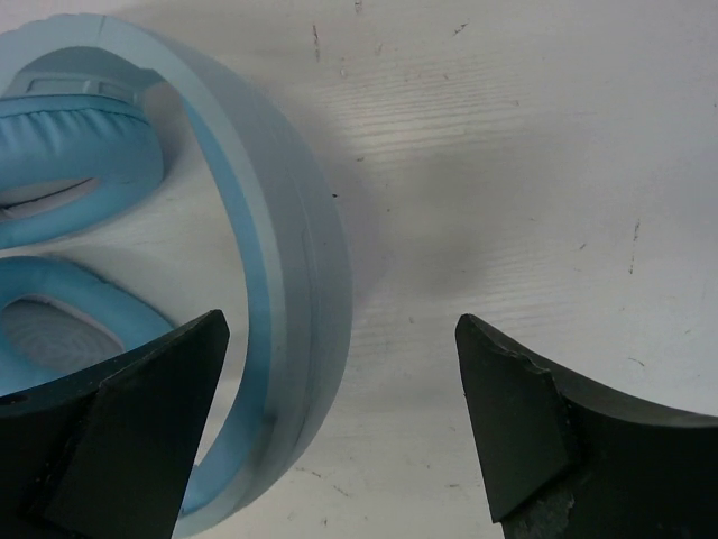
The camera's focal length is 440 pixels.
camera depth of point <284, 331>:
12.8 cm.
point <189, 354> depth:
11.9 cm.
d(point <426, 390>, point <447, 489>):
6.4 cm.
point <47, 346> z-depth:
23.6 cm.
